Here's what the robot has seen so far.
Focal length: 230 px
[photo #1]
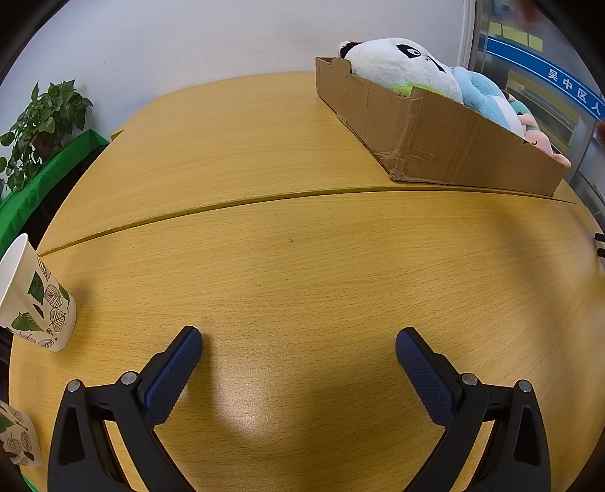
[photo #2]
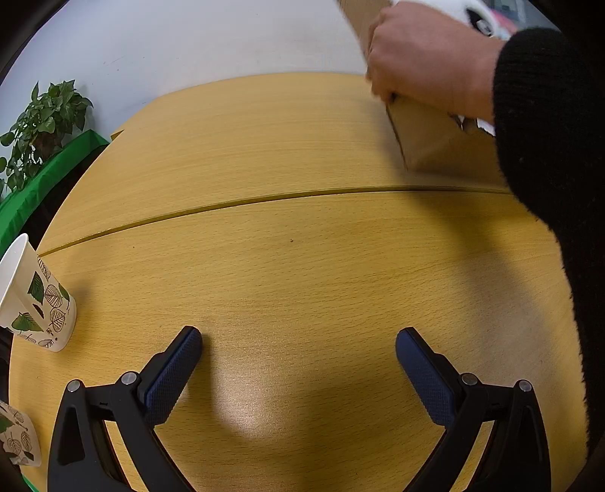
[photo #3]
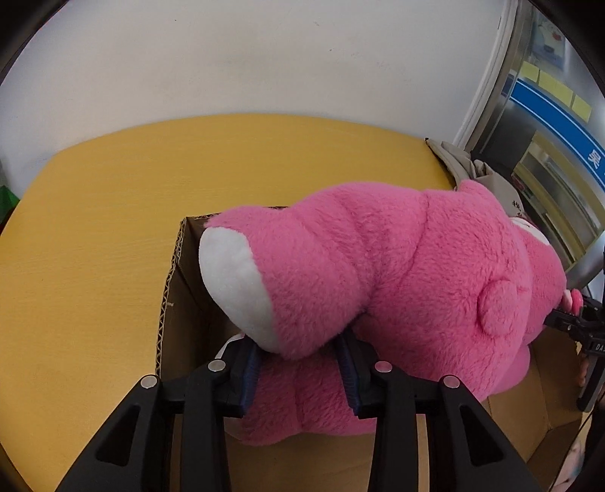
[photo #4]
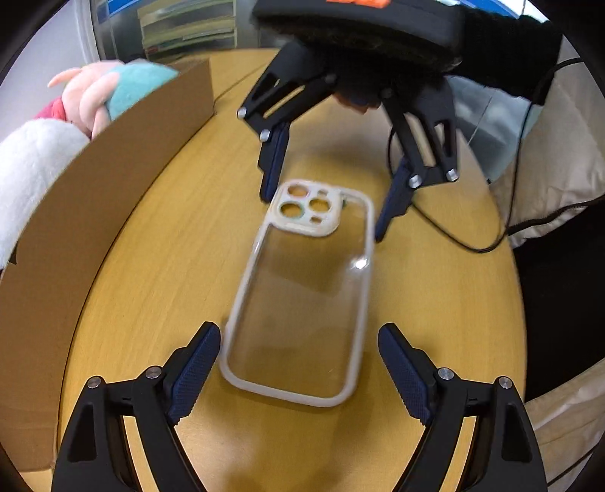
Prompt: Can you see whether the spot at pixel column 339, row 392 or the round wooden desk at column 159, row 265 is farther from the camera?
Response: round wooden desk at column 159, row 265

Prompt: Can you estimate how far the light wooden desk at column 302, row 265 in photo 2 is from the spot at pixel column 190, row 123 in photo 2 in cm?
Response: 33.0

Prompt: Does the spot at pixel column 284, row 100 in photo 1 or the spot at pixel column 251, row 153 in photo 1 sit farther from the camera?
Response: spot at pixel column 284, row 100 in photo 1

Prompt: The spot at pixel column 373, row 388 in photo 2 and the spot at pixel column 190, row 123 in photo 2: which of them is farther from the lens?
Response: spot at pixel column 190, row 123 in photo 2

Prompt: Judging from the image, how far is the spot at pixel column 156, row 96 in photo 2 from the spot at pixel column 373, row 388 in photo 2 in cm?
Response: 100.1

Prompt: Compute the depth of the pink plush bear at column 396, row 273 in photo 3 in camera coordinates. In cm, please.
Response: 10.0

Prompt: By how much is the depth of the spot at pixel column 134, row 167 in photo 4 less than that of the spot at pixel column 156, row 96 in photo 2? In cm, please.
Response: 42.0

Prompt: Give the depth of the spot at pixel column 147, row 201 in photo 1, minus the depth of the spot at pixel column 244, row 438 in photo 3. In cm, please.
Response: 9.7

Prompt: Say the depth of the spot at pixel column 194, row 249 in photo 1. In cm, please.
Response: 14.6

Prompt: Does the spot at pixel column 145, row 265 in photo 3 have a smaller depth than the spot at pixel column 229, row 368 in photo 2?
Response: nope

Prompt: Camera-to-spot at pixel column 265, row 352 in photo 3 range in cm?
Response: 9.5

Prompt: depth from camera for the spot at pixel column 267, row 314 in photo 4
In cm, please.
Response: 15.0

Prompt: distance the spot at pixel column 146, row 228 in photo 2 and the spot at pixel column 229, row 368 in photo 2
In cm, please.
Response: 13.3

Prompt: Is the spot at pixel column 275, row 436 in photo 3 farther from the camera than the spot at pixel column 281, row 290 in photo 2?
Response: nope

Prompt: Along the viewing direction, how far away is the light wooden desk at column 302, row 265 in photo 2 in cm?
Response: 14.0

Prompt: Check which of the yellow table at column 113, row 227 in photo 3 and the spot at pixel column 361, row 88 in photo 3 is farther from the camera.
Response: spot at pixel column 361, row 88 in photo 3

